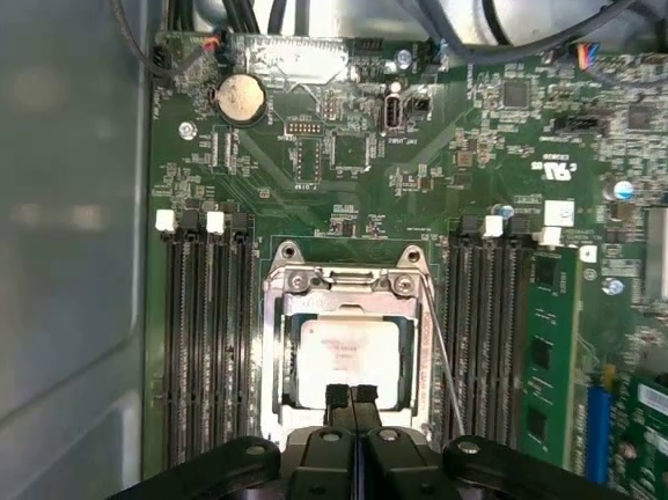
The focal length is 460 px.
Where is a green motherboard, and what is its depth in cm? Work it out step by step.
Location: (492, 190)
Opposite edges: (148, 254), (644, 267)
Size in the image = sqrt((644 - 148)^2 + (267 - 254)^2) = 496 px
Real size: about 22.5 cm
Distance from the camera = focal length * real size / size in the image = 460 * 22.5 / 496 = 20.9 cm
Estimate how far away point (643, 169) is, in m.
0.208
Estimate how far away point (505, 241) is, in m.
0.199
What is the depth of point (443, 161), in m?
0.206
